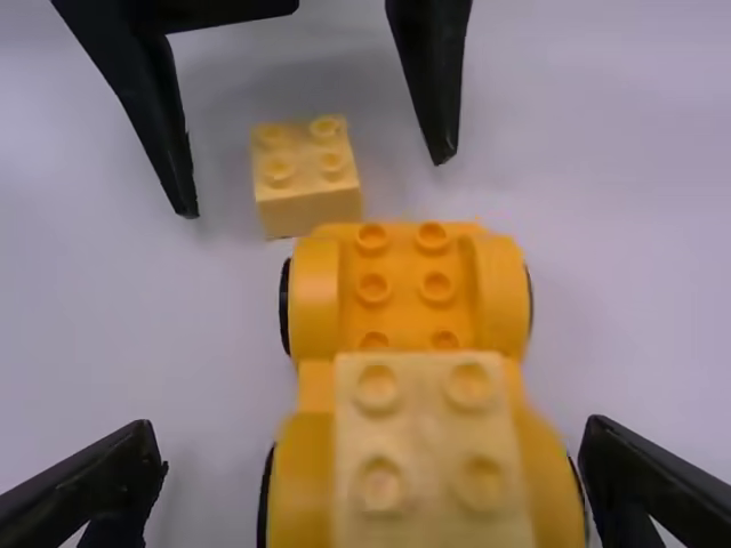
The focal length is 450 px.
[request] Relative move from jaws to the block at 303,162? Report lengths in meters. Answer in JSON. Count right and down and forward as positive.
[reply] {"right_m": -0.021, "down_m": -0.045, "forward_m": 0.070}
